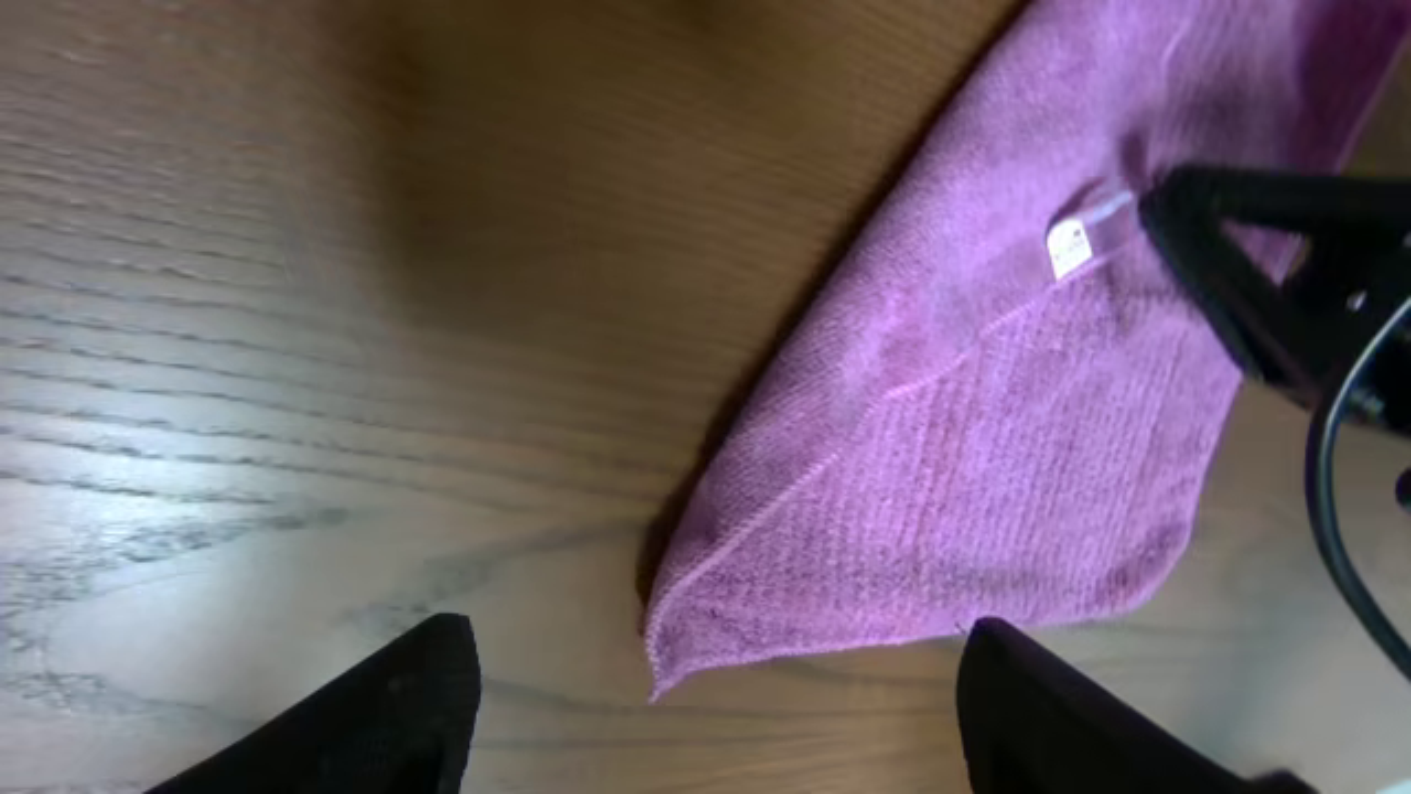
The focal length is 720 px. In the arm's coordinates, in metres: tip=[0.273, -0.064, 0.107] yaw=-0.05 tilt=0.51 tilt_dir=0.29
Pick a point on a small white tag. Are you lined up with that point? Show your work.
Small white tag: at (1070, 250)
Spot straight below the gripper: (509, 408)
Gap right in the picture ≈ 0.206 m
Gap up in the picture ≈ 0.036 m
Picture right, in the arm's axes = (cos(yaw), sin(yaw)) = (cos(-0.05), sin(-0.05)) = (0.999, -0.050)
Picture up, in the arm's axes = (-sin(yaw), cos(yaw)) = (0.050, 0.999)
Move = gap right × picture right + gap up × picture up = 0.206 × (0.999, -0.050) + 0.036 × (0.050, 0.999) = (0.208, 0.026) m
New position = tip + move = (0.273, -0.064) + (0.208, 0.026) = (0.481, -0.038) m
Distance to move = √(0.208² + 0.026²) = 0.210 m
Lined up (within 0.02 m)? 0.210 ≥ 0.02, so no
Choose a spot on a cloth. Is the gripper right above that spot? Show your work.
Cloth: at (953, 477)
Spot straight below the gripper: (509, 408)
Gap right in the picture ≈ 0.165 m
Gap up in the picture ≈ -0.049 m
Picture right, in the arm's axes = (cos(yaw), sin(yaw)) = (cos(-0.05), sin(-0.05)) = (0.999, -0.050)
Picture up, in the arm's axes = (-sin(yaw), cos(yaw)) = (0.050, 0.999)
Move = gap right × picture right + gap up × picture up = 0.165 × (0.999, -0.050) + (-0.049) × (0.050, 0.999) = (0.162, -0.057) m
New position = tip + move = (0.273, -0.064) + (0.162, -0.057) = (0.435, -0.121) m
Distance to move = √(0.162² + (-0.057)²) = 0.172 m
Lined up (within 0.02 m)? 0.172 ≥ 0.02, so no
